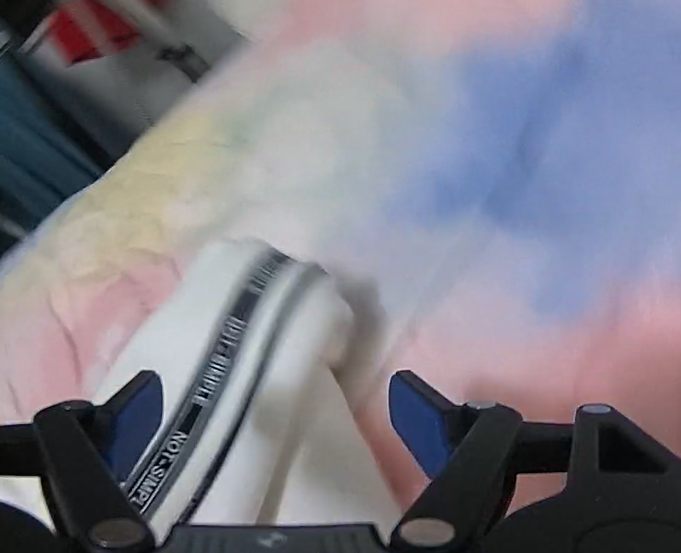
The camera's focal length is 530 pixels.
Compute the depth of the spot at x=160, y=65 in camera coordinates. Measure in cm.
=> Depth: 158.0 cm.
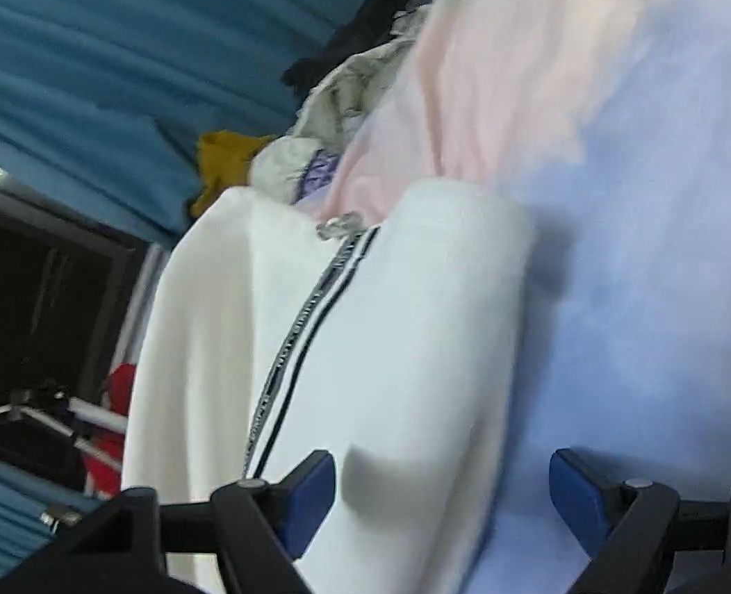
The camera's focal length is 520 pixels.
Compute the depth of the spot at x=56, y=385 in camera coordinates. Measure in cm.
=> Depth: 119.9 cm.
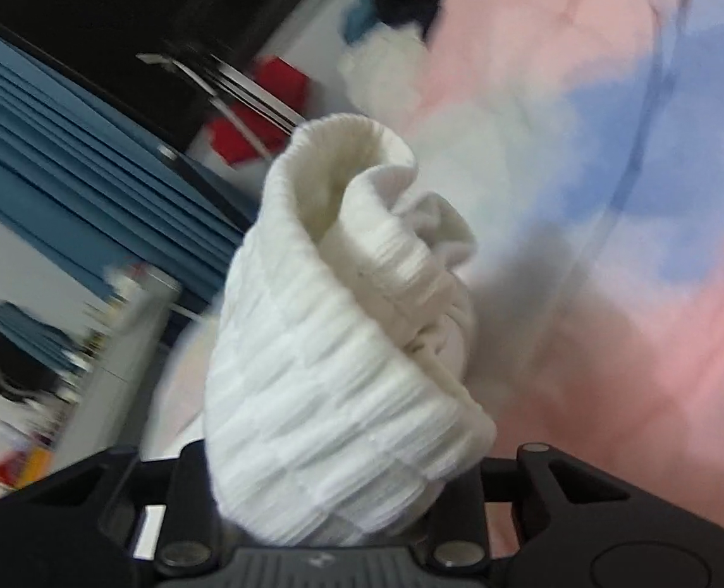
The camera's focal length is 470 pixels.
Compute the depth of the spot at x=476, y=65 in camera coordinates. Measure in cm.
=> Depth: 46.4 cm.
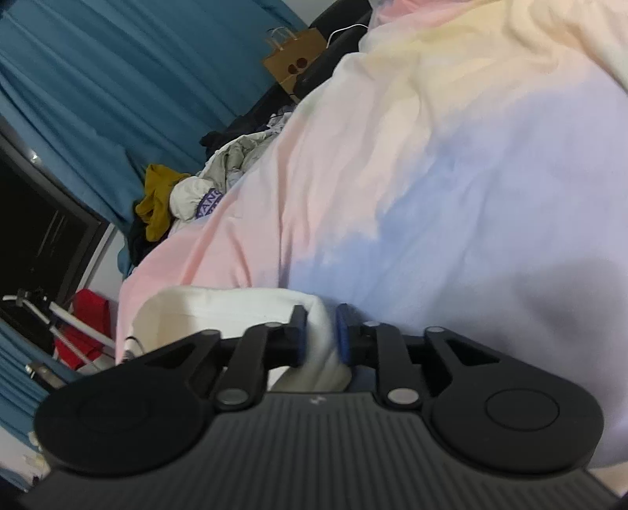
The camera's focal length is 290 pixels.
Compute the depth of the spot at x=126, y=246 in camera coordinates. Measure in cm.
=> Depth: 113.5 cm.
